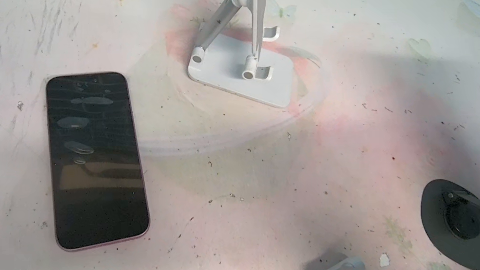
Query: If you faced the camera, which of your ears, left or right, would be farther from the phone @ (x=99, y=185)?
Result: left
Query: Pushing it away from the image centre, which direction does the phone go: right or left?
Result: left
